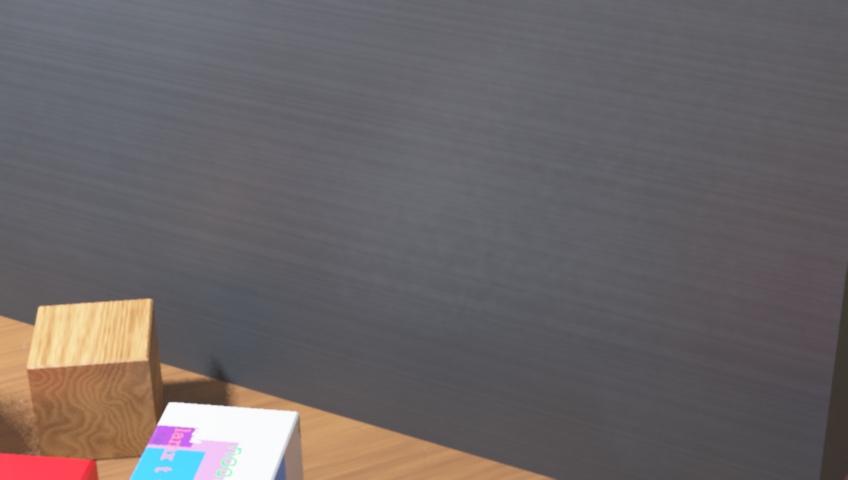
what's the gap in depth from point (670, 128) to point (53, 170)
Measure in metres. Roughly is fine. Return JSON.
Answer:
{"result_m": 0.13}
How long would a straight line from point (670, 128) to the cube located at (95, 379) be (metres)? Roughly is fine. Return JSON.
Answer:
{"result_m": 0.22}
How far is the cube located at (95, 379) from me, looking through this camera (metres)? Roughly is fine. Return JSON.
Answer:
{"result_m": 0.54}
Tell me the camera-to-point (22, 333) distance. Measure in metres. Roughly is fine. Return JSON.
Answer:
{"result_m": 0.64}
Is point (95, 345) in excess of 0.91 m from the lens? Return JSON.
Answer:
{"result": false}
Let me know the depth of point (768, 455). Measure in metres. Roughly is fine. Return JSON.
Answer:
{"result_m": 0.50}
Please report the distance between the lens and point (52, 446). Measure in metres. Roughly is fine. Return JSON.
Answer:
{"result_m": 0.55}
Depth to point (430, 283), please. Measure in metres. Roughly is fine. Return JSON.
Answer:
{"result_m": 0.53}
